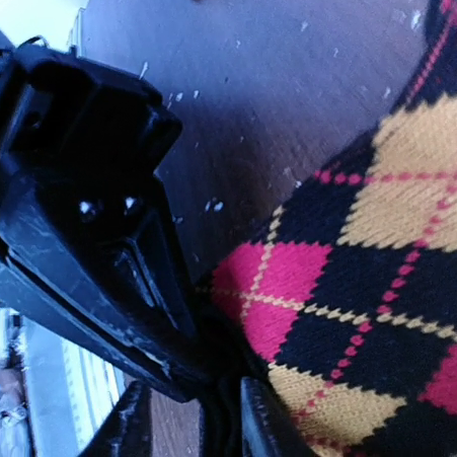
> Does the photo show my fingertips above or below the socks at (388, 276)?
Below.
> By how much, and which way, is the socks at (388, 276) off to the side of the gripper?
Right 4.1 cm.
